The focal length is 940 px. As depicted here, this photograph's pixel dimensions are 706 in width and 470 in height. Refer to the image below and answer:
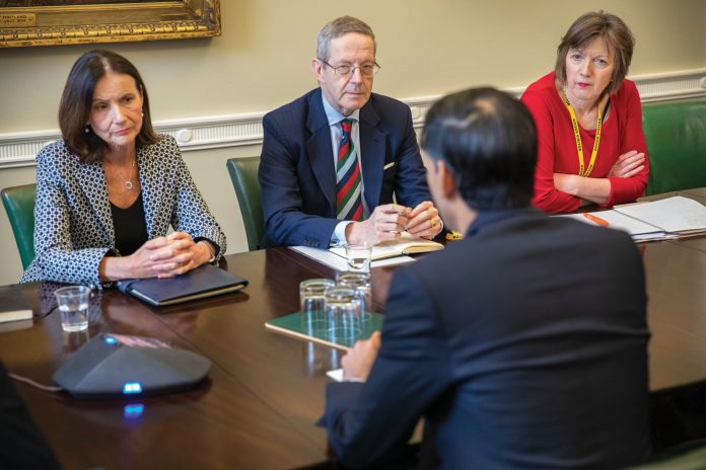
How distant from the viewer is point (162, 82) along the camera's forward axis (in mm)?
4379

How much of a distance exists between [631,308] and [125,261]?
1.54m

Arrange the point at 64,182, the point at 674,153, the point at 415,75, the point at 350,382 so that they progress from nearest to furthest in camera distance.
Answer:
the point at 350,382
the point at 64,182
the point at 674,153
the point at 415,75

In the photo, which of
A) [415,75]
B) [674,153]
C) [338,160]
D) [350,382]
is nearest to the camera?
[350,382]

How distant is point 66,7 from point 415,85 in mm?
1836

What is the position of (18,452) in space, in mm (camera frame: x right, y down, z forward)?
(-508, 330, 1423)

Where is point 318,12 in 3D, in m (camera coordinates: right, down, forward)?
(-0.17, -1.10, 4.65)

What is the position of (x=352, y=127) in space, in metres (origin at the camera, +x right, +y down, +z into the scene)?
(0.00, -0.40, 3.45)

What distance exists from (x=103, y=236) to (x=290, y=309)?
0.87m

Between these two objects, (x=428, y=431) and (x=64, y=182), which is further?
(x=64, y=182)

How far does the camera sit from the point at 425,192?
352 cm

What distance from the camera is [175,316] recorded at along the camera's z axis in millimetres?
2383

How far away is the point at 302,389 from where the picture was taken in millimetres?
1908

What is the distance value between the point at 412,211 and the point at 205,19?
1.80 m

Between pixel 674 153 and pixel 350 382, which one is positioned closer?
pixel 350 382

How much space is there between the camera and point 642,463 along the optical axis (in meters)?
1.61

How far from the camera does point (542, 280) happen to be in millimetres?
1488

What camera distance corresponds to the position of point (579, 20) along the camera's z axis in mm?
3600

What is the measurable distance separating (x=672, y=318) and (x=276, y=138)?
1.60 m

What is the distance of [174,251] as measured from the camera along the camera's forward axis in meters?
2.66

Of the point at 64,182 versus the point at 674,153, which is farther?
the point at 674,153

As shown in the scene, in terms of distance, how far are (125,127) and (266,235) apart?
673 mm

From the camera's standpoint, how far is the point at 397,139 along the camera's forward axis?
352cm
